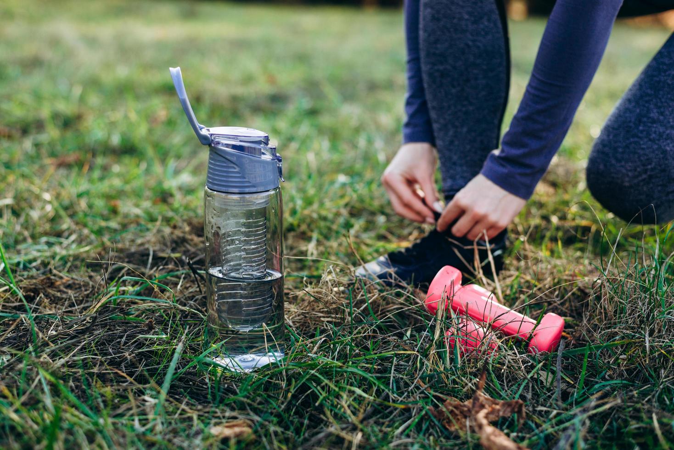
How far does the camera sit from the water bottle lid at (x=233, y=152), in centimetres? 64.6 centimetres.
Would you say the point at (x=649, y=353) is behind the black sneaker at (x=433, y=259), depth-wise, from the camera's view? No.
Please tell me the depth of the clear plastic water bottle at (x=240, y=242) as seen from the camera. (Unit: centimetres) 72.8 centimetres.
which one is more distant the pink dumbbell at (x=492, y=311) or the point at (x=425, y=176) The point at (x=425, y=176).
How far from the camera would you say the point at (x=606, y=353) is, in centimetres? 71.0 centimetres.
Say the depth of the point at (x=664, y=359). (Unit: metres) 0.685 metres.
